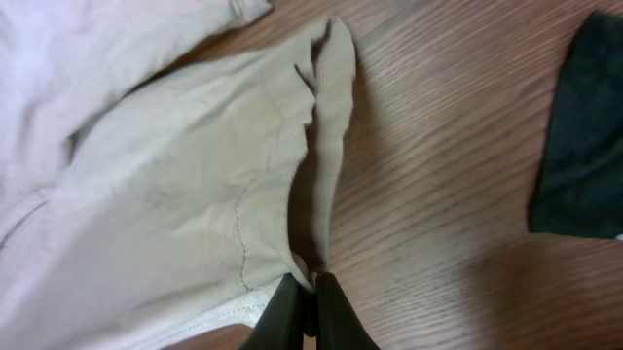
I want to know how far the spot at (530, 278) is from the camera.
approximately 0.236 m
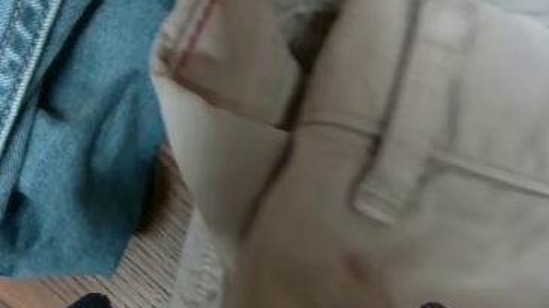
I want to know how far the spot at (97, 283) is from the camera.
approximately 0.179 m
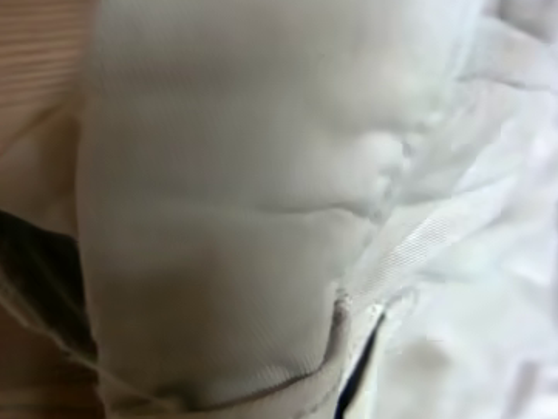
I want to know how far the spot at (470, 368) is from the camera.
approximately 0.236 m
